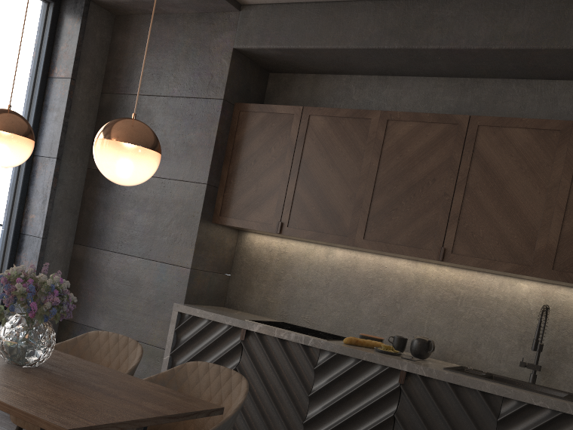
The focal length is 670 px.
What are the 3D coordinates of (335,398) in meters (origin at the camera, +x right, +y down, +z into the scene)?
(0.29, 1.09, 3.86)

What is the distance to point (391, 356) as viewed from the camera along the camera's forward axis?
3.81m

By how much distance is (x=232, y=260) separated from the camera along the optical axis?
16.6 feet

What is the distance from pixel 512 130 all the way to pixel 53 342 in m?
2.72

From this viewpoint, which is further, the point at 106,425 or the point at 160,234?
the point at 160,234

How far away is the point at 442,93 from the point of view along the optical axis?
4477mm

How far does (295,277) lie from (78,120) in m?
2.07

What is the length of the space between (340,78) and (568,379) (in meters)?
2.52

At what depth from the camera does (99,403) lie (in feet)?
7.08

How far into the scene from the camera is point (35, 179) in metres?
5.10

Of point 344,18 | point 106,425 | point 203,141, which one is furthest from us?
point 203,141

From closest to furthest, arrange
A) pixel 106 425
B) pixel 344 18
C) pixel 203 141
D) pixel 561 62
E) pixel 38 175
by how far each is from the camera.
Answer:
pixel 106 425 → pixel 561 62 → pixel 344 18 → pixel 203 141 → pixel 38 175

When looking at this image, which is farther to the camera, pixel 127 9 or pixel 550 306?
pixel 127 9

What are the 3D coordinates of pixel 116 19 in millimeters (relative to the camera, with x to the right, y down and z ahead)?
(-1323, -1506, 5398)

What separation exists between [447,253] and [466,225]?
195mm

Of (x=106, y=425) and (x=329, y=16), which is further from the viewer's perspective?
(x=329, y=16)

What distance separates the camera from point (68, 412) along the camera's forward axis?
1989 millimetres

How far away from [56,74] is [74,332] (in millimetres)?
1957

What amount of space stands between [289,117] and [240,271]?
3.98 ft

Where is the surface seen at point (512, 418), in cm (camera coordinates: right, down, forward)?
(117, 105, 336)

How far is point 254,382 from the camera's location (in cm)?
416

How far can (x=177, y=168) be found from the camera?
486 cm

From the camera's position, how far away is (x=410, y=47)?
13.5ft
